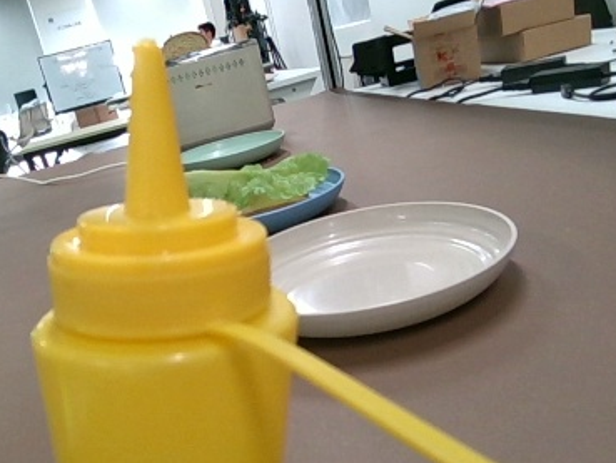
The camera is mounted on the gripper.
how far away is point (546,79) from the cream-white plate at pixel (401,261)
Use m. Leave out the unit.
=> 0.742
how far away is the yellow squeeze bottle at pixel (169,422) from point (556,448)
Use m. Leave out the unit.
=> 0.218
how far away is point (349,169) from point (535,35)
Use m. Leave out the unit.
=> 0.914
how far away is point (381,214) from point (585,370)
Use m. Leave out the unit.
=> 0.244
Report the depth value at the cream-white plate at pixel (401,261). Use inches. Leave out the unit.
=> 18.4
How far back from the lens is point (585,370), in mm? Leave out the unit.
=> 309
